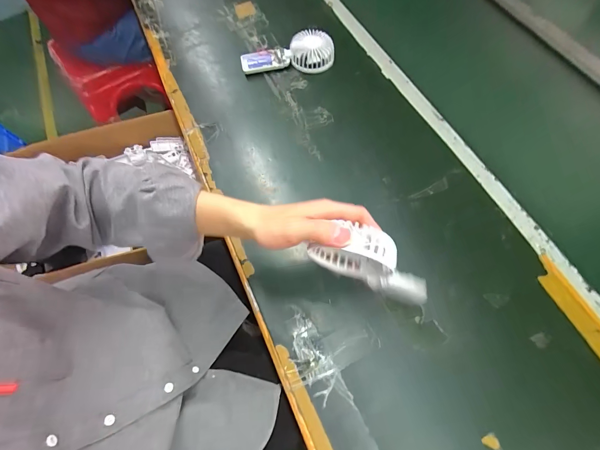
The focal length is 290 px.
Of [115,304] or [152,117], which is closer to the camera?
[115,304]

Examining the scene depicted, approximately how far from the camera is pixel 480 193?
462mm

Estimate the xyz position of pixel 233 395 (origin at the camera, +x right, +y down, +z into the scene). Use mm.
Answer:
(-101, 259, 444)

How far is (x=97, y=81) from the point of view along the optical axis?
2.887 feet

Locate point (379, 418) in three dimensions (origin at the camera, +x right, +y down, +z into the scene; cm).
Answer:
(9.7, 23.7, 35.7)

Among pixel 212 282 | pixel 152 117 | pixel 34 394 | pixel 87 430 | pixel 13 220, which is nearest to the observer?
pixel 13 220

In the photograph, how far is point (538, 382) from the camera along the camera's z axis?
0.36 meters

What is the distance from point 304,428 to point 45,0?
1394mm

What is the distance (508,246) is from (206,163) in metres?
0.50

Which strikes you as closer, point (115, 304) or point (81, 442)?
point (81, 442)

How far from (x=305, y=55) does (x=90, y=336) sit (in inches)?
22.66

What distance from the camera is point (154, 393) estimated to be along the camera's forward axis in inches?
15.10

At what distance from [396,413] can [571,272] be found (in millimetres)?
322

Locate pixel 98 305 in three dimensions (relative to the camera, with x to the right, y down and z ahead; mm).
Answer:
(-277, 111, 401)

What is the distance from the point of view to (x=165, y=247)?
0.34 m

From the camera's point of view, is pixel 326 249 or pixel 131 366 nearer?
pixel 326 249

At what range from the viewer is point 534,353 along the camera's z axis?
1.219ft

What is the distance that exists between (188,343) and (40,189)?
1.194 feet

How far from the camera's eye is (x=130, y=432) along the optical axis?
35.4 centimetres

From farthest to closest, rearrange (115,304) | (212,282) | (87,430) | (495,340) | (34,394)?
(212,282)
(115,304)
(495,340)
(87,430)
(34,394)

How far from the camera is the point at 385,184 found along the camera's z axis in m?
0.49

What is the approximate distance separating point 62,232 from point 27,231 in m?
0.05

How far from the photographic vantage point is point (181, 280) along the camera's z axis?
1.823 ft
